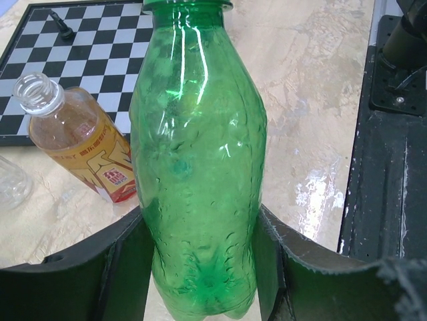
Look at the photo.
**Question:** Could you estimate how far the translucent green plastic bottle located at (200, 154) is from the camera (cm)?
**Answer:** Approximately 8.8 centimeters.

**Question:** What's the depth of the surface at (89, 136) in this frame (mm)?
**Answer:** Approximately 219 millimeters.

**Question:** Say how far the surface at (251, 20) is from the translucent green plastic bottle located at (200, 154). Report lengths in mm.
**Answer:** Approximately 468 millimeters.

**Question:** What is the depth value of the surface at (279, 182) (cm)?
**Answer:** Approximately 33.5 centimeters.

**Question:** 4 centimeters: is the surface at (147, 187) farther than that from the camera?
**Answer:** Yes.

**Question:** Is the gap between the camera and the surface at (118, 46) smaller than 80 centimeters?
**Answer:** Yes.

